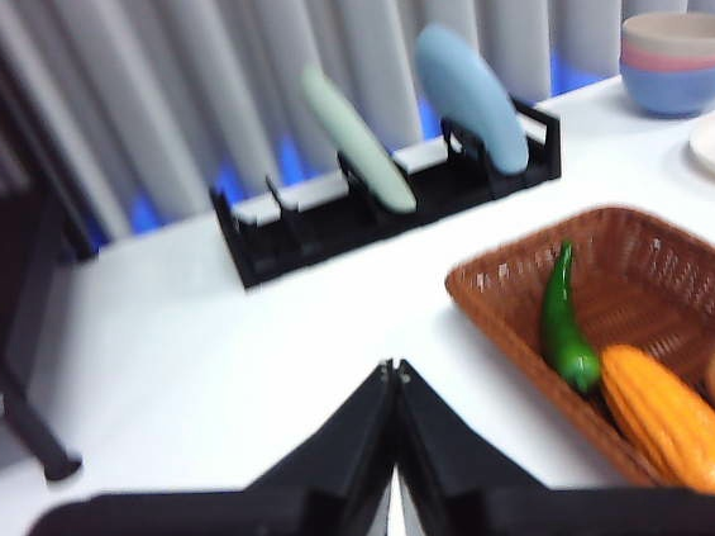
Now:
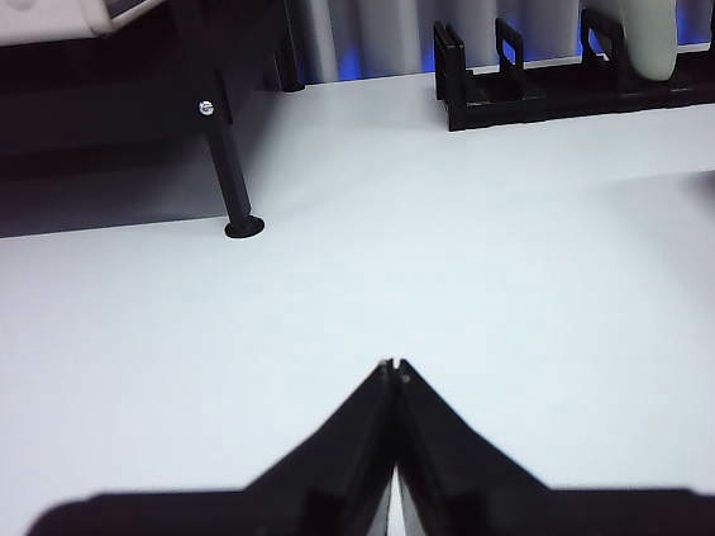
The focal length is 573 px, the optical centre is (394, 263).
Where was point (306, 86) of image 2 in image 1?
[100, 249]
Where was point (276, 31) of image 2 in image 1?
[54, 225]
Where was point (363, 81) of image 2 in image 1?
[156, 233]
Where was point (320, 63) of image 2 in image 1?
[108, 222]
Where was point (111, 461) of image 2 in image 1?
out of view
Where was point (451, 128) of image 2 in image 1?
[245, 286]
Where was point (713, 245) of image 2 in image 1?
[453, 387]
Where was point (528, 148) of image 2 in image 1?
[313, 300]
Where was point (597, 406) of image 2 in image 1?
out of view
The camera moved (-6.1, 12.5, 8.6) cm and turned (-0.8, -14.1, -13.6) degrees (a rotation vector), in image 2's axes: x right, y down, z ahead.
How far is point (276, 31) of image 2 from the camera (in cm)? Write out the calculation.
Match in image 1: (54, 225)
Lens distortion: small
Without the rotation = (54, 225) rotated by (0.8, 14.1, 13.6) degrees = (239, 166)
Parallax in y = 166 − 31 = 135 px
Pixels from centre = 166 − 263 = -97 px
Depth = (focal length × move down − pixels from centre × move ahead) / parallax = (573 × 12.5 − (-97) × 8.6) / 135 = (7162.5 − (-834.2)) / 135 = 7996.7 / 135 = 59.2 cm
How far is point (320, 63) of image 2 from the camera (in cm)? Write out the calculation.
Match in image 1: (108, 222)
Lens distortion: small
Without the rotation = (108, 222) rotated by (0.8, 14.1, 13.6) degrees = (283, 173)
Parallax in y = 173 − 63 = 110 px
Pixels from centre = 173 − 263 = -90 px
Depth = (focal length × move down − pixels from centre × move ahead) / parallax = (573 × 12.5 − (-90) × 8.6) / 110 = (7162.5 − (-774)) / 110 = 7936.5 / 110 = 72.2 cm
